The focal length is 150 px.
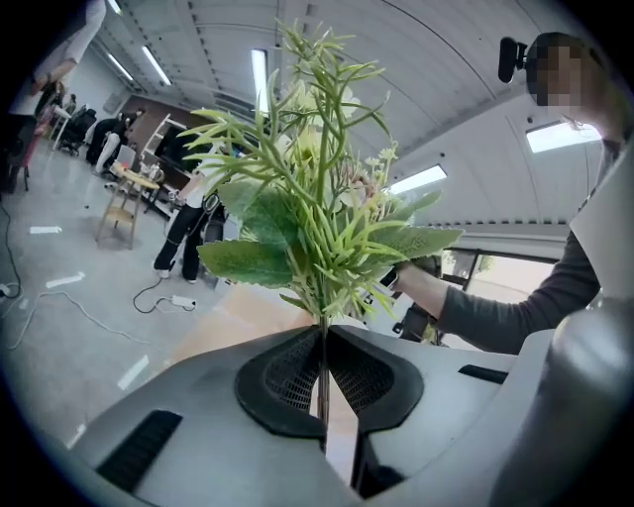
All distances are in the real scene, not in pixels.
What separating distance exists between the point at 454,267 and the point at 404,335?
187.5 cm

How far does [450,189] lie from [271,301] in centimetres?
286.9

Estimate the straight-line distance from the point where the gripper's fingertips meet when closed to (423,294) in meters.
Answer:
0.231

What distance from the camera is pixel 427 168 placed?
58.66 inches

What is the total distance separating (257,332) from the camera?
0.256 meters

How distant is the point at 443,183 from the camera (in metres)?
1.840

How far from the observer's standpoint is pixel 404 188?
2.036 m

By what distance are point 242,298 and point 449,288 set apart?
18.17 inches

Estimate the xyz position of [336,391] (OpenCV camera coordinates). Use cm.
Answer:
(2.7, 24.4, 20.8)

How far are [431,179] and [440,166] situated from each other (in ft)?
0.823

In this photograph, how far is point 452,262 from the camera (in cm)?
256.5

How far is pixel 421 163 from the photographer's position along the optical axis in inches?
70.19

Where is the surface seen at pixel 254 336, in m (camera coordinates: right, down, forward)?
(-0.123, 0.152, 0.242)

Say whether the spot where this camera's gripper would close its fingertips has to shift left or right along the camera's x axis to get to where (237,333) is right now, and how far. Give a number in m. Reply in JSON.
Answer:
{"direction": "left", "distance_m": 0.152}

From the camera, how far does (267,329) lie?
0.935ft

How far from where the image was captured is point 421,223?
324.4cm

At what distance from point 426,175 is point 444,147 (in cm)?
45.4

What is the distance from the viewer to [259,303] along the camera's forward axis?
36.7 centimetres

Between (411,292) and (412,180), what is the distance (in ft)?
7.204

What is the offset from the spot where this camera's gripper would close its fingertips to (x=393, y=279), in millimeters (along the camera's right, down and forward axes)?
(126, -5, 146)

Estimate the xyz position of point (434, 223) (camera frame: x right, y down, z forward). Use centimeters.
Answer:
(259.9, -69.5, 291.8)
